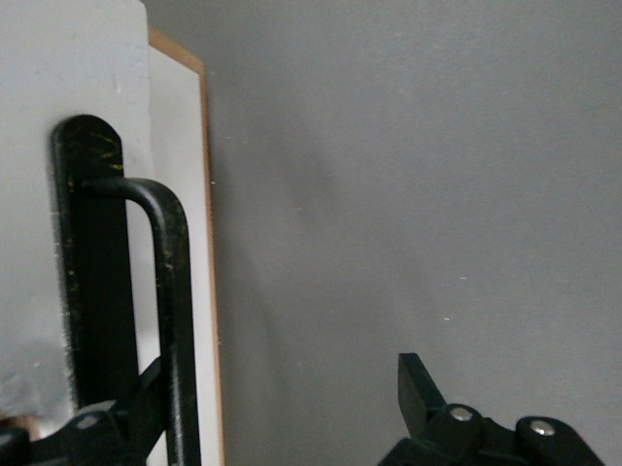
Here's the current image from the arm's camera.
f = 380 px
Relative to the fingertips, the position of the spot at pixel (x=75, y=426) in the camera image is lower.
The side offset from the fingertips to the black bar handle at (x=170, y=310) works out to 36 millimetres left.
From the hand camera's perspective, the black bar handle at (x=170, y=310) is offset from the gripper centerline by 42 millimetres up.
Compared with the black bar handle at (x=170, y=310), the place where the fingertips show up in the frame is lower.
